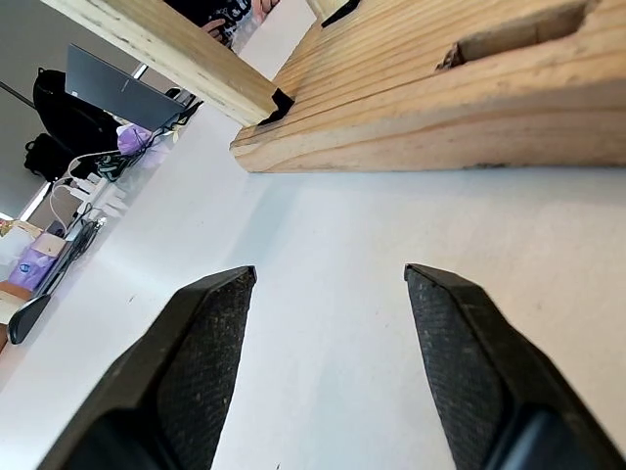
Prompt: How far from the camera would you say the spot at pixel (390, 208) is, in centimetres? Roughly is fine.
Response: around 14 centimetres

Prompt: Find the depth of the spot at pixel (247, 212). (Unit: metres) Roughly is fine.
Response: around 0.23 metres

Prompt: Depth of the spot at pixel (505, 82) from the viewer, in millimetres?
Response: around 91 millimetres

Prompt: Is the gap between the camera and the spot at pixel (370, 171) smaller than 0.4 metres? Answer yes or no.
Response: yes

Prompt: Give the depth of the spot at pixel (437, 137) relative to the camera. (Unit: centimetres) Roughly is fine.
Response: around 12 centimetres

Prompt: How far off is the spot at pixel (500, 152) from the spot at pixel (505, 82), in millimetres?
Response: around 26 millimetres

